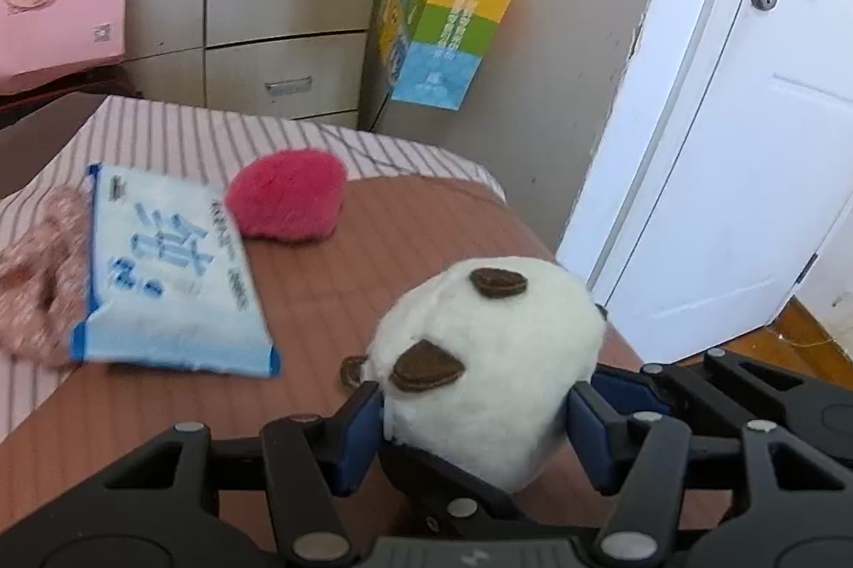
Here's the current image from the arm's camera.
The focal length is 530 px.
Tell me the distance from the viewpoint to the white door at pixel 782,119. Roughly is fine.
Around 72 cm.
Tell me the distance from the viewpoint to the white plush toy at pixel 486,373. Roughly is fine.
Around 14 cm.
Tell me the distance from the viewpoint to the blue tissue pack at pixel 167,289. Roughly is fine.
Around 18 cm.
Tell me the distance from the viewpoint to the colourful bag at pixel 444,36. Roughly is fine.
Around 62 cm.
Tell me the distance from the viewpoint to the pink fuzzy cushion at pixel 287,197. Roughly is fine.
Around 25 cm.
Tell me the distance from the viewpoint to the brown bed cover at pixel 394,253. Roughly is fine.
Around 28 cm.
